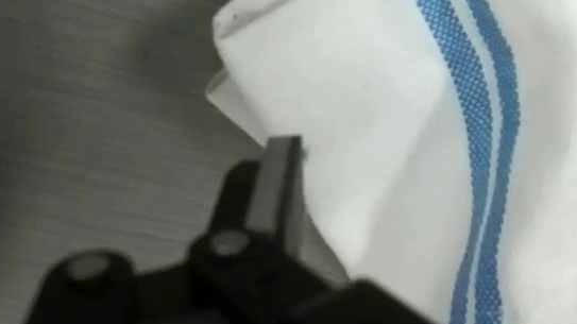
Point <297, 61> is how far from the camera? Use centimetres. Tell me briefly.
Point <297, 61> has a depth from the camera of 22.7 centimetres.

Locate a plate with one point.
I don't see a plate.

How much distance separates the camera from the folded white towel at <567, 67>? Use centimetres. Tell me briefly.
In camera coordinates, the folded white towel at <567, 67> has a depth of 20.8 centimetres.

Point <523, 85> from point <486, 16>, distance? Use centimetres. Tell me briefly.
The distance from point <523, 85> to point <486, 16> is 2.3 centimetres.

